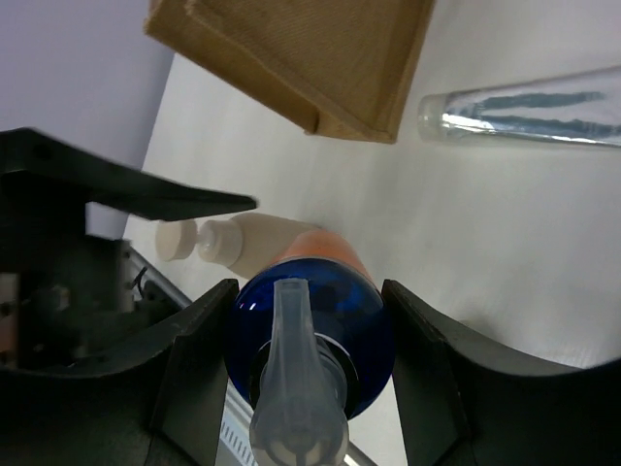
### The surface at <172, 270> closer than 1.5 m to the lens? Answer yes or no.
yes

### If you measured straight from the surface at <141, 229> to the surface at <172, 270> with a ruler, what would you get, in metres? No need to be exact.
Around 0.17 m.

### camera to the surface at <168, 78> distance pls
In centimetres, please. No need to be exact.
Roughly 83 cm from the viewpoint.

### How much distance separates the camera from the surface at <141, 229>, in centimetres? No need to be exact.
I'd estimate 82 cm.

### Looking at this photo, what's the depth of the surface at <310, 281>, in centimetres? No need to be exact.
11 cm from the camera.

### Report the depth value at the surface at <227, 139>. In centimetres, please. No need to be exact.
About 65 cm from the camera.

